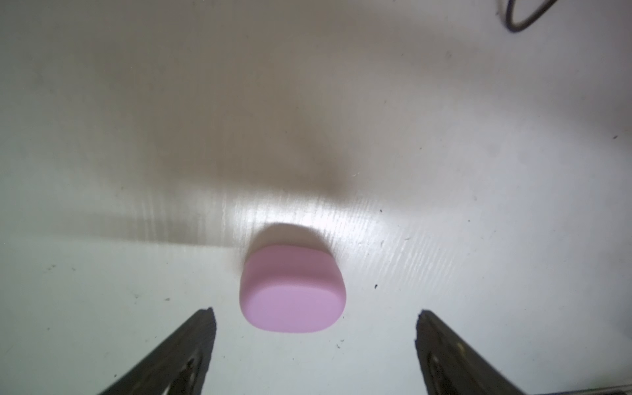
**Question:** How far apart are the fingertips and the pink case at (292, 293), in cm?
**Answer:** 1.8

